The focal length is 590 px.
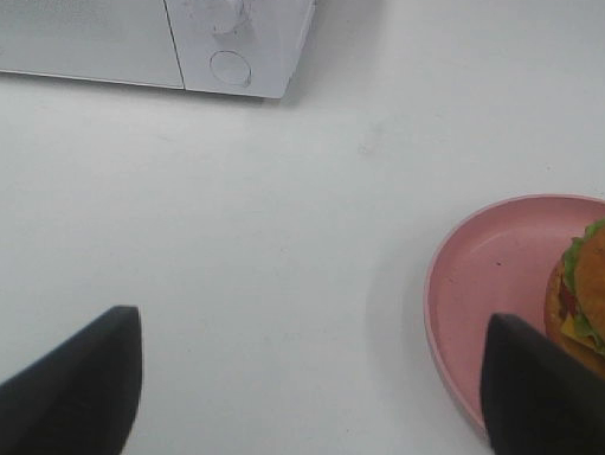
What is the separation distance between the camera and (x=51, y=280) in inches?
17.08

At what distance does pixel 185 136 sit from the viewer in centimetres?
52.4

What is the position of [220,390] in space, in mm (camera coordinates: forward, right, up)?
(375, -50, -100)

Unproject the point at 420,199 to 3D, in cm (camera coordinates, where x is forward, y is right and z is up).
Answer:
(46.5, 9.4, 2.2)

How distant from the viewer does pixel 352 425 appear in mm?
356

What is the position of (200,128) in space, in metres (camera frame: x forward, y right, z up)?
(0.530, -0.091, 0.089)

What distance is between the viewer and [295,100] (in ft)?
1.80

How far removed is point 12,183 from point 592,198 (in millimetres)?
455

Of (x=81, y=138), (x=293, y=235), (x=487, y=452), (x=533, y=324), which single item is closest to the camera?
(x=487, y=452)

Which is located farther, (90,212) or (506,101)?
(506,101)

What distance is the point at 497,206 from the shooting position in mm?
423

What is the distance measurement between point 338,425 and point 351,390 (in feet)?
0.08

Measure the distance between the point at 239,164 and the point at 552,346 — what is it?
415 mm

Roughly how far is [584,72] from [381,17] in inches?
8.40

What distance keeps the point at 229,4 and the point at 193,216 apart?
164mm

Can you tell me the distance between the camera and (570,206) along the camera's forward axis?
430 mm

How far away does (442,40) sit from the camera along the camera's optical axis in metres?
0.60

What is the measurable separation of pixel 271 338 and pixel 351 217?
0.12 m

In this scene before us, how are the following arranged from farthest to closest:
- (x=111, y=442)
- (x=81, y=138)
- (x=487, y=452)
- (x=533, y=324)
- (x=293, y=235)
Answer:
(x=81, y=138), (x=293, y=235), (x=533, y=324), (x=487, y=452), (x=111, y=442)

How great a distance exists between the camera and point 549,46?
0.58m

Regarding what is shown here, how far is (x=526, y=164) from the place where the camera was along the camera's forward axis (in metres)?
0.48

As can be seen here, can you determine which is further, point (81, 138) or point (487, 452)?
point (81, 138)
